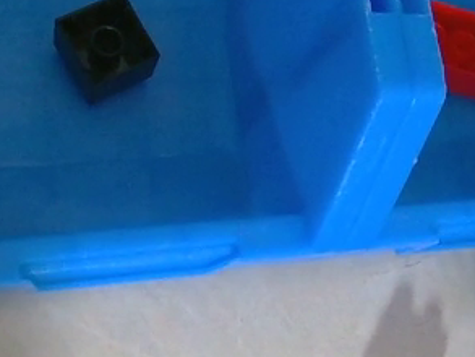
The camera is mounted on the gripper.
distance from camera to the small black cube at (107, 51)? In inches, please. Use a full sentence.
The small black cube at (107, 51) lies at roughly 10.1 in from the camera.
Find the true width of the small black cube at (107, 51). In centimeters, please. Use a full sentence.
The estimated width of the small black cube at (107, 51) is 3.5 cm.
